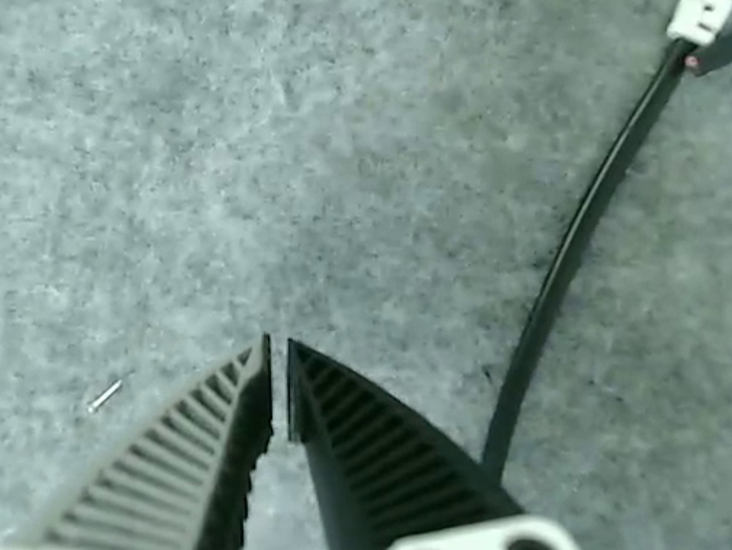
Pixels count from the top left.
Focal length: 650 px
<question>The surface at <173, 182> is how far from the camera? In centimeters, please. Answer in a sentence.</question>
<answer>From the lens, the surface at <173, 182> is about 14.4 cm away.</answer>
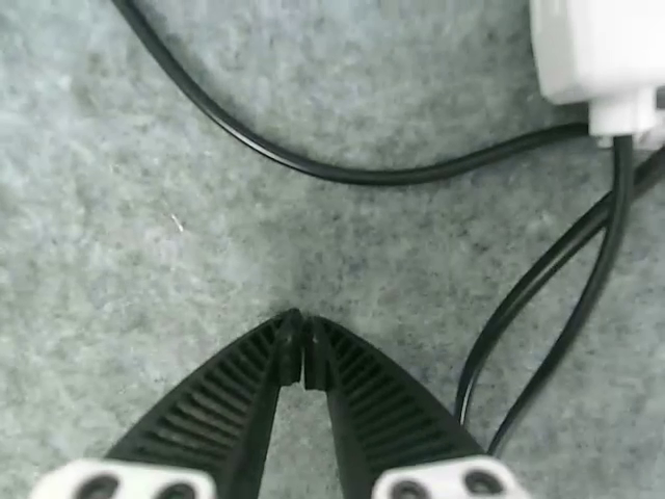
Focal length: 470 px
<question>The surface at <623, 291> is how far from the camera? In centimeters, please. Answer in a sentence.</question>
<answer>From the lens, the surface at <623, 291> is about 11.7 cm away.</answer>
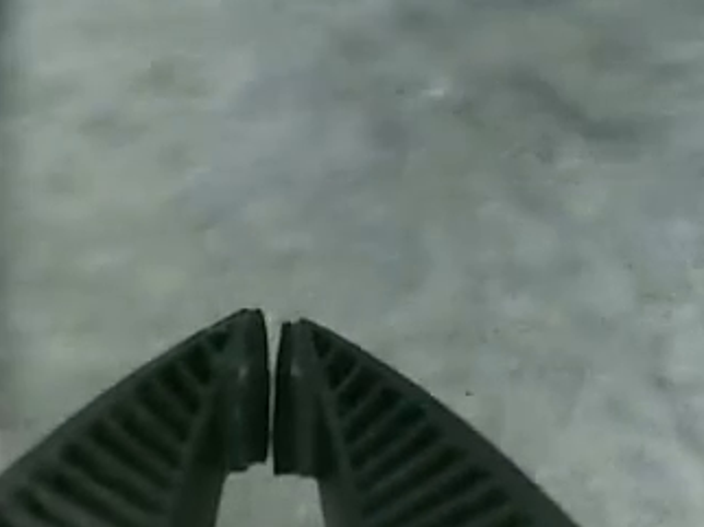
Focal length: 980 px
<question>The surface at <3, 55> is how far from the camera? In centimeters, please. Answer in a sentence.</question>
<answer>From the lens, the surface at <3, 55> is about 16.8 cm away.</answer>
